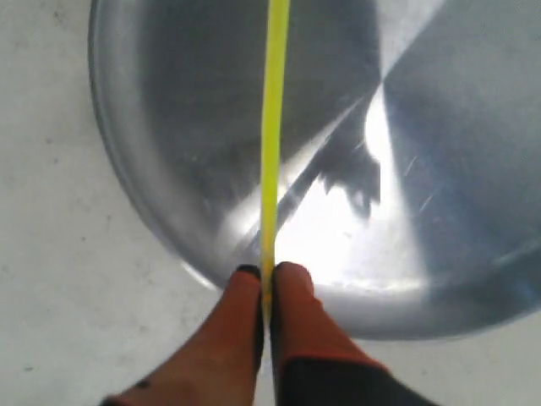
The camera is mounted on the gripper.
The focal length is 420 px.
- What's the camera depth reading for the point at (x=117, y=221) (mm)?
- 214 mm
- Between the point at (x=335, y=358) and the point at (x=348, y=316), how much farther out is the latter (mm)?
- 136 mm
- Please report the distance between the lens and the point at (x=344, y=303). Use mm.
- 209 mm
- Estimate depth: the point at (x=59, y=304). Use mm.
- 227 mm
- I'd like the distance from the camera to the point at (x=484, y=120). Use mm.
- 192 mm
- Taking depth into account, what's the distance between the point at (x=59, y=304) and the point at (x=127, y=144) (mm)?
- 100 mm
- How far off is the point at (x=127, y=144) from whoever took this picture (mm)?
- 197 mm
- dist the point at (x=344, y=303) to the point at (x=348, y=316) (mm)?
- 7 mm
